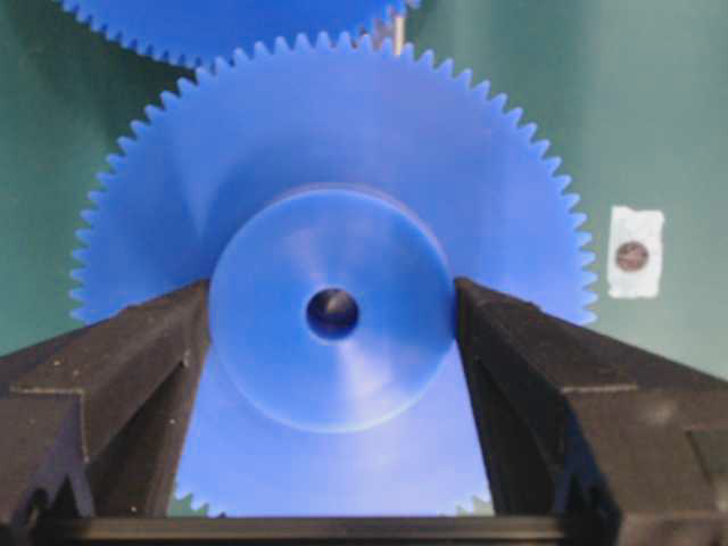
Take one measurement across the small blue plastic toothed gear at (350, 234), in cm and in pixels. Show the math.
True span ≈ 11.8 cm
Endpoints: (192, 491), (450, 73)
Span in pixels = √((450 - 192)² + (491 - 73)²) = 491 px
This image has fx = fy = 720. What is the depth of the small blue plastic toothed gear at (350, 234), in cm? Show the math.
Distance = focal length · true span / span in pixels = 720 · 11.8 / 491 = 17.3 cm
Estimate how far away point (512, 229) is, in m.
0.168
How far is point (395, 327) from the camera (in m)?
0.157
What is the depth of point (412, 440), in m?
0.176
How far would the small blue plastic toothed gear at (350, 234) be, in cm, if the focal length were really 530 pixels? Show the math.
Distance = focal length · true span / span in pixels = 530 · 11.8 / 491 = 12.7 cm
